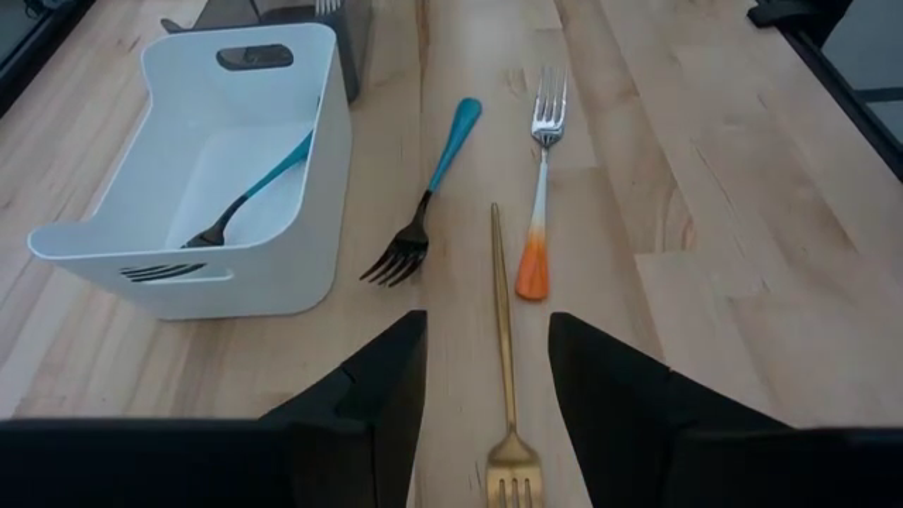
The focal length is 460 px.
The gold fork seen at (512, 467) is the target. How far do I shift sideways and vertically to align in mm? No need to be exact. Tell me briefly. Move the gripper 19 mm right and 121 mm down.
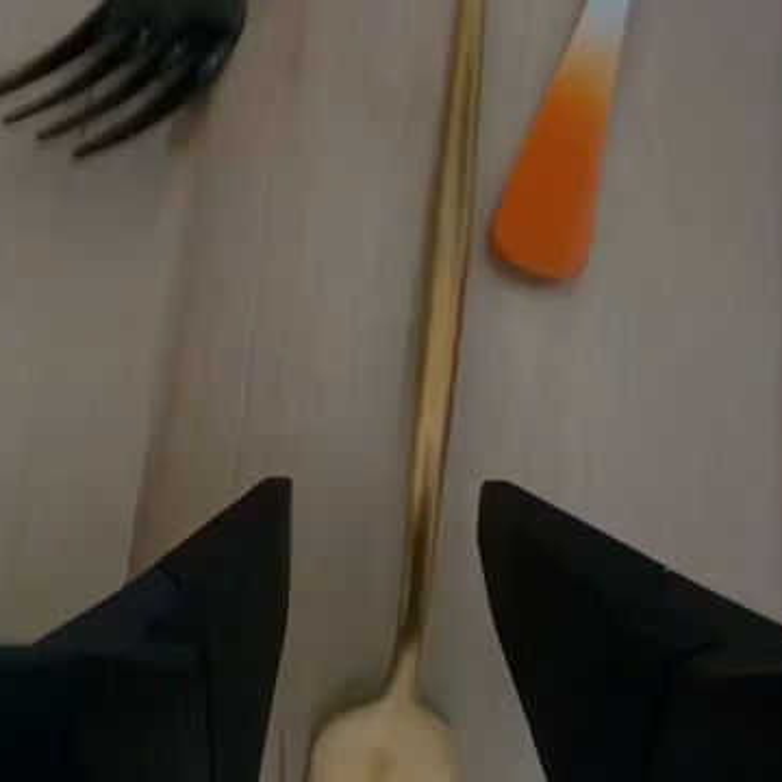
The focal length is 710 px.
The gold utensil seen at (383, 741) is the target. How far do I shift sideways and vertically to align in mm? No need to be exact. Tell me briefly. Move the gripper 1 mm left and 44 mm down.
